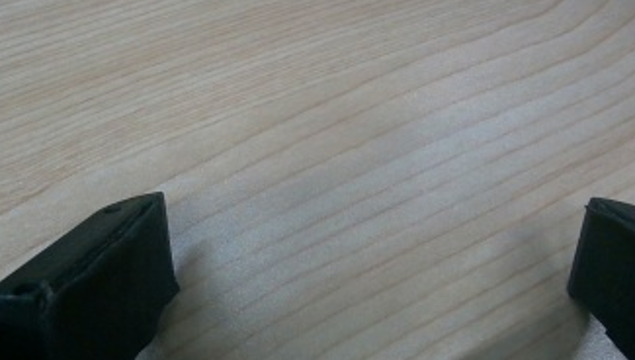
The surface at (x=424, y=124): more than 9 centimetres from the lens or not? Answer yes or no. yes
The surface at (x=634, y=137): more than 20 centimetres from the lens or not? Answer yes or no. no
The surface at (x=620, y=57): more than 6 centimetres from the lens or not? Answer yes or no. yes
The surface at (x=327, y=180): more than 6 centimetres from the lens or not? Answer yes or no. yes
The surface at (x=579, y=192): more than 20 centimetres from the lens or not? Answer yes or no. no
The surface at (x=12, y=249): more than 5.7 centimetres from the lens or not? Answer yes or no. yes
